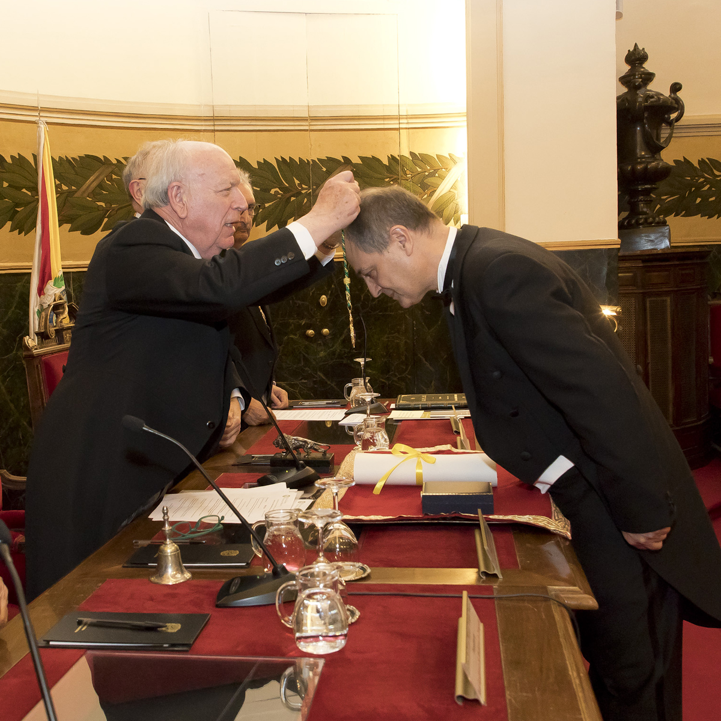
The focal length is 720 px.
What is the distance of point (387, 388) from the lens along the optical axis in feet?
17.6

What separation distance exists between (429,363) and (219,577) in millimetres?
4075

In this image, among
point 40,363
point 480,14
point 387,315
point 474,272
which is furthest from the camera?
point 387,315

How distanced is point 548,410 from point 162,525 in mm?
925

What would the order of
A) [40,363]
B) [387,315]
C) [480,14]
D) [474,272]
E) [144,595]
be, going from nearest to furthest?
[144,595], [474,272], [40,363], [480,14], [387,315]

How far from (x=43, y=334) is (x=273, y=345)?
2194mm

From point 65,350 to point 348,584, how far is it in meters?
2.18

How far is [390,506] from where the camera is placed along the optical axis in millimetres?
1592

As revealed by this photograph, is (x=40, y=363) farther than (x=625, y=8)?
No

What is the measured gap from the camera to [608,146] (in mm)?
4496

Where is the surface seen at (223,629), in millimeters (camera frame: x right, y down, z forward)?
(-210, 411, 1094)

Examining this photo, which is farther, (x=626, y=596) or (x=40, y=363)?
(x=40, y=363)

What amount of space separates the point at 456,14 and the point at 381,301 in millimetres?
2109

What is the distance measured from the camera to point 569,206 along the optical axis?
456cm

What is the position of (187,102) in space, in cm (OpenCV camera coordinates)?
(-129, -192, 534)

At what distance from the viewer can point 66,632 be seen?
109cm

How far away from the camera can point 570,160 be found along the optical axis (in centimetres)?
453

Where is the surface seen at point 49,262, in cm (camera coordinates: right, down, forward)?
(-197, -62, 455)

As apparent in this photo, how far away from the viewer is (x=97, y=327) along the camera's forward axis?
75.7 inches

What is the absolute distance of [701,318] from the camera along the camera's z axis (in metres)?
4.92

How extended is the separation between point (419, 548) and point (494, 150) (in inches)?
145

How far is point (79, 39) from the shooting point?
506cm

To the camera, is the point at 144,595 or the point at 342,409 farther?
the point at 342,409
